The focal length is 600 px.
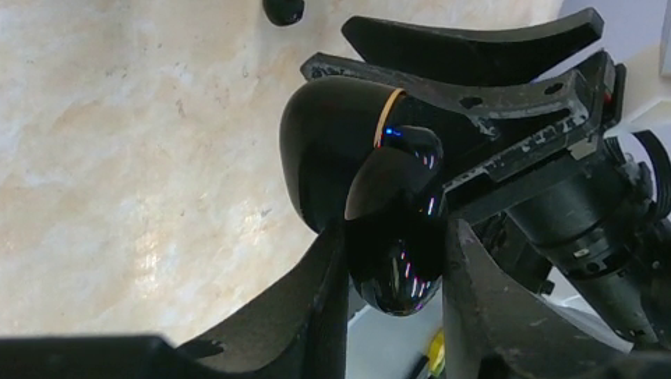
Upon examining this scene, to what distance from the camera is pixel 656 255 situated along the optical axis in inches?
9.48

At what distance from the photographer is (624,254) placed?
0.256m

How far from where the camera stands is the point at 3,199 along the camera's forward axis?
0.718 ft

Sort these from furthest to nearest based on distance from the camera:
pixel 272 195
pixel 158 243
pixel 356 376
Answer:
pixel 356 376 > pixel 272 195 > pixel 158 243

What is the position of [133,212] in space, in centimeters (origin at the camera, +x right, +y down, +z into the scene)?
(-8.8, 1.0, 27.6)

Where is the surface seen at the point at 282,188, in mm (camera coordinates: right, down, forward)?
(-31, -1, 376)

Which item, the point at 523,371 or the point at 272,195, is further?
the point at 272,195

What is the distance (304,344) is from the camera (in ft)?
0.262

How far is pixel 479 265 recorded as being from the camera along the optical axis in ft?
0.368

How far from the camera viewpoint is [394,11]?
1.251 feet

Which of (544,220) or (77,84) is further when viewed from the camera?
(544,220)

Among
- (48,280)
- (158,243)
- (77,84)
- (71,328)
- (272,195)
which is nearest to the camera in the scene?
(77,84)

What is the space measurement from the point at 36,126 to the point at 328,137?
0.409 ft

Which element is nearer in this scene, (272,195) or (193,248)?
(193,248)

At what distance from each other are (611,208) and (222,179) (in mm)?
190

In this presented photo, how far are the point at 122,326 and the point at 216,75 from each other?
0.133 m

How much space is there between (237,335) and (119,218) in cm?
20.4

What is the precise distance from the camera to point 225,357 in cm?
7.1

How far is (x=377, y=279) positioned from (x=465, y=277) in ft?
0.093

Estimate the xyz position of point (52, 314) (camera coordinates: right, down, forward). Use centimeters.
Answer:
(-11.7, 5.1, 26.6)

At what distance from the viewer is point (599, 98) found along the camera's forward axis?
218 mm

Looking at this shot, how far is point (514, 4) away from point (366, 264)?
522 millimetres

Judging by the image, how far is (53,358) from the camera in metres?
0.036
